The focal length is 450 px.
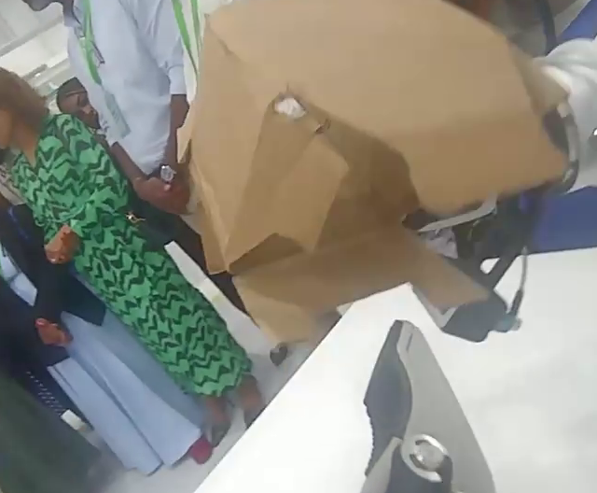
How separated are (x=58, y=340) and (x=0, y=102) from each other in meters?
0.949

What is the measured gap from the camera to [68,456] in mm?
1772

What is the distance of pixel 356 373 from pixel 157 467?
165.0 cm

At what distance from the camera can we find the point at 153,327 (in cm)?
166.1

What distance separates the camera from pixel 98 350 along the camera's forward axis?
1764 millimetres

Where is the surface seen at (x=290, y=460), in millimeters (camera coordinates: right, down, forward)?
(-5, 285, 586)

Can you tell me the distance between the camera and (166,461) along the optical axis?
1890mm

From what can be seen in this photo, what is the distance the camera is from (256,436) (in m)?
0.661

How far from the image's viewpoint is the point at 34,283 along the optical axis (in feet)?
5.462

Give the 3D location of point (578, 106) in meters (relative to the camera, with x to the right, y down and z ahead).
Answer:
(0.138, -0.069, 0.269)

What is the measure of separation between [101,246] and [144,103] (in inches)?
20.08

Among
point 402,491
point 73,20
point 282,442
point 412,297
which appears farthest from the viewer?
point 73,20

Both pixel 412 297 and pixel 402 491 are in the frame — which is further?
pixel 412 297

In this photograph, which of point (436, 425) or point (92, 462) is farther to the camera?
point (92, 462)

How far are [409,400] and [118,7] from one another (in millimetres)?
1404

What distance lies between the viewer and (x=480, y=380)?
1.839 feet

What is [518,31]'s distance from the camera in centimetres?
144.9

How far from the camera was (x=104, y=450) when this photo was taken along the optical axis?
2263 mm

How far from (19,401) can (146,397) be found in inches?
23.12

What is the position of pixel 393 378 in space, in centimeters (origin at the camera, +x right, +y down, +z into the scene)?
(2.3, 3.2, 11.4)

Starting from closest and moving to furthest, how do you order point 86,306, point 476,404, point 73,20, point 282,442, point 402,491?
point 402,491 → point 476,404 → point 282,442 → point 73,20 → point 86,306

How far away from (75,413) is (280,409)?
66.73 inches
